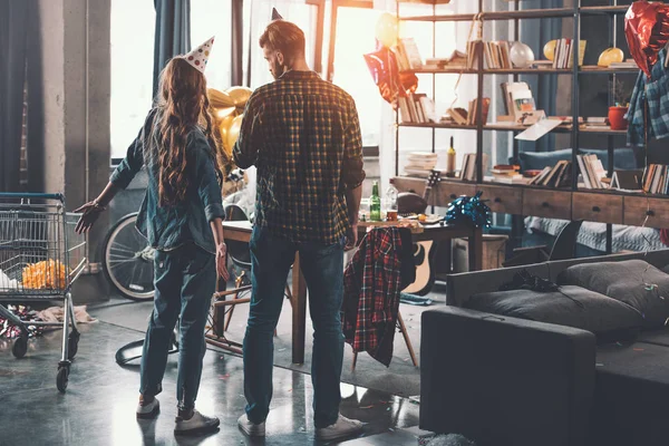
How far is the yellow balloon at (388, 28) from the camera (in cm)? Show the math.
Edges: (387, 12), (387, 47)
Physical size ~ 26.8 cm
Apparent size = 47 - 12 = 35 px
Focal length ~ 990 px
Distance = focal length * physical size / apparent size = 990 * 26.8 / 35 = 758.1 cm
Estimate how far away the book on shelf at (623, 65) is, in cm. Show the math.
Edges: (607, 67), (637, 66)
Physical size ~ 20.0 cm
Apparent size = sqrt((637 - 607)**2 + (67 - 66)**2) = 30 px
Distance = focal length * physical size / apparent size = 990 * 20.0 / 30 = 660.0 cm
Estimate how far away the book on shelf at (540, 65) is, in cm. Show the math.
Edges: (532, 64), (552, 65)
Physical size ~ 14.9 cm
Apparent size = sqrt((552 - 532)**2 + (65 - 64)**2) = 20 px
Distance = focal length * physical size / apparent size = 990 * 14.9 / 20 = 737.5 cm
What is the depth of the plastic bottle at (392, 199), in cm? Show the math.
Edges: (390, 182), (390, 221)
Physical size ~ 22.9 cm
Apparent size = 221 - 182 = 39 px
Distance = focal length * physical size / apparent size = 990 * 22.9 / 39 = 581.3 cm
